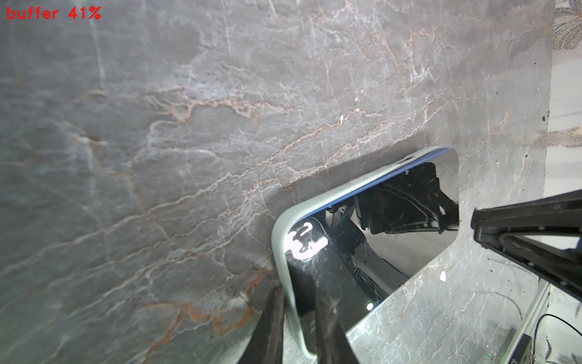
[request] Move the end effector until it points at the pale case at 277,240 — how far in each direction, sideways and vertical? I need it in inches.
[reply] 0.3 inches left; 1.0 inches up
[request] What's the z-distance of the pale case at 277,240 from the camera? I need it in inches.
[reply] 3.5 inches
